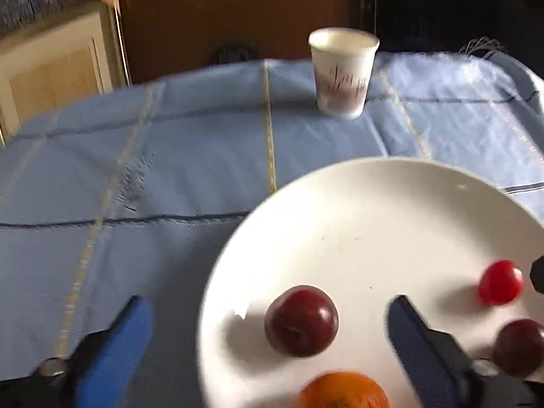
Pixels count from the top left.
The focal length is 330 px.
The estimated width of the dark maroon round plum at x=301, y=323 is 3.9 centimeters.
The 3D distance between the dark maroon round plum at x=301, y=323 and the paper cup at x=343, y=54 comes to 25.4 centimeters.
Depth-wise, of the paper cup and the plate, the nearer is the plate.
